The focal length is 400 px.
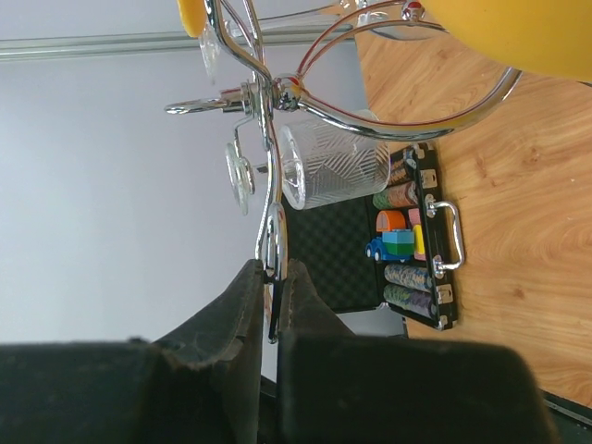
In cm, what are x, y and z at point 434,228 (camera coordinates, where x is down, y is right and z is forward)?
(1.1, 21.7, 62.8)

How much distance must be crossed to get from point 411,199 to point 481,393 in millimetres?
653

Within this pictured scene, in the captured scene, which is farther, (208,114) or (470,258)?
(208,114)

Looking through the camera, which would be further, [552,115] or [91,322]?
[91,322]

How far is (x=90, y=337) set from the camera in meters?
0.801

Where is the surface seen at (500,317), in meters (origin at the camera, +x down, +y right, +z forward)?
(0.129, 0.275, 0.538)

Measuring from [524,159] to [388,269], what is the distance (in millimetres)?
361

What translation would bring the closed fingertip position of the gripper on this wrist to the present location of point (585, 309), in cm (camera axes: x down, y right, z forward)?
(7.2, 30.5, 26.1)

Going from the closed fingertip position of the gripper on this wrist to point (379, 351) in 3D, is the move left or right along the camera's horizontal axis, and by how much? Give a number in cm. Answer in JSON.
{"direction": "right", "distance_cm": 1.7}

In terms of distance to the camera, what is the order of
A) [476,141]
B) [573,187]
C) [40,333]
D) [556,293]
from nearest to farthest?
[573,187]
[556,293]
[476,141]
[40,333]

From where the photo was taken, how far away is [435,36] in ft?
1.952

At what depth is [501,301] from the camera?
20.99 inches

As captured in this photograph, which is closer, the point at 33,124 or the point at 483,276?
the point at 483,276

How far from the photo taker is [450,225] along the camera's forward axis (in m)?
0.622

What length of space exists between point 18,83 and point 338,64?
709mm

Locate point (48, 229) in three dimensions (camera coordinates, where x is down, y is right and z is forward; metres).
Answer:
(0.016, -0.513, 0.804)

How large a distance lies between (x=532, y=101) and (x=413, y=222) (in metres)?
0.286

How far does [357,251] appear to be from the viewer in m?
0.845

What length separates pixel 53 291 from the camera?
795mm

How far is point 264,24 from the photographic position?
0.884m

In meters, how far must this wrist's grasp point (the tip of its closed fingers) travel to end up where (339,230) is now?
0.706

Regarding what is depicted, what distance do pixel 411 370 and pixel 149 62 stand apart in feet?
3.200

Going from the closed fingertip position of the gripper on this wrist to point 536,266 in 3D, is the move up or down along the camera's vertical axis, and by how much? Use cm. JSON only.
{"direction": "down", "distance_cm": 3.5}

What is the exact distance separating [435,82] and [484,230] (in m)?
0.241

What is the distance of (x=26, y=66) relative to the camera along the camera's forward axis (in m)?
0.823

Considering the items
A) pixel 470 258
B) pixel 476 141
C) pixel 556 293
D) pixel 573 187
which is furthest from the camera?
pixel 470 258

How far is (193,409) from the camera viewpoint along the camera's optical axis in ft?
0.166
